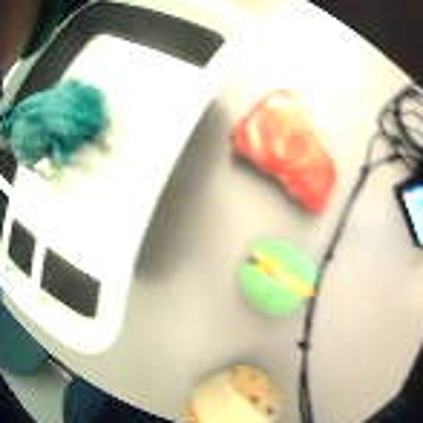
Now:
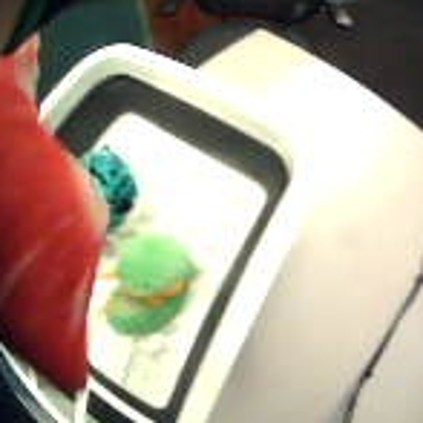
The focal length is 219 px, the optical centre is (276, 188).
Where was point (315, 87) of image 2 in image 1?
[253, 7]
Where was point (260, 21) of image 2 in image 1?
out of view
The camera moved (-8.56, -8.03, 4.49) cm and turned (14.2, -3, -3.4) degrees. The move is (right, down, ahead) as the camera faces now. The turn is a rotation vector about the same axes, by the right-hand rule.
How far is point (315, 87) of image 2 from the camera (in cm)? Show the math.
In image 1: (253, 7)
Lens distortion: too large to triangulate
Depth ≈ 41.4 cm
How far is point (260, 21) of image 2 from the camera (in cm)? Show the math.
In image 1: out of view, so can't triangulate
Depth ≈ 84.7 cm
